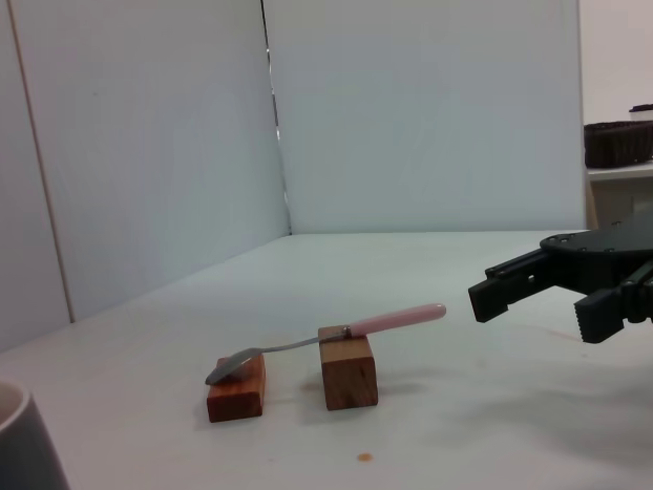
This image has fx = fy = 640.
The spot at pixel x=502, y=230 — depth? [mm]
Its depth is about 751 mm.

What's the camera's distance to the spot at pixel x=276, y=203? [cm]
It's about 87.5 cm away.

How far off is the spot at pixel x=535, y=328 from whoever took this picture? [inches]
Roughly 17.2 in from the viewpoint.

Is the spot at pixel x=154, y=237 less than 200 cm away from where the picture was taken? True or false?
True.

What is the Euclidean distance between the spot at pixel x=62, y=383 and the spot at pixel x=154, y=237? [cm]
It comes to 25.3 cm.

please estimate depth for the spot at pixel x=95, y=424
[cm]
It's about 37.2 cm away.

